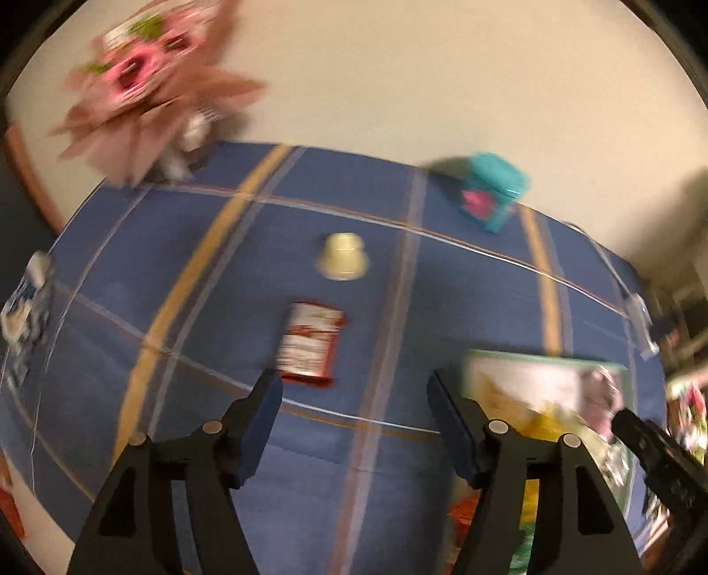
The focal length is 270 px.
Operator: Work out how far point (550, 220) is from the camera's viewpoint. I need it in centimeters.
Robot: Approximately 39.4 centimeters.
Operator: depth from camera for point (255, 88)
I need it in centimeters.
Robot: It's roughly 24.9 centimeters from the lens.
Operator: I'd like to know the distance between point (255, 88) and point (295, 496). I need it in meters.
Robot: That's roughly 0.445 meters.
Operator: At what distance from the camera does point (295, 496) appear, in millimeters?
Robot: Point (295, 496) sits about 179 millimeters away.
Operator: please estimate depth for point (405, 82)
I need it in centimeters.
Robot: Around 28.7 centimeters.
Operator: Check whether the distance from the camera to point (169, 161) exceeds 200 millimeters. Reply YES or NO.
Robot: YES
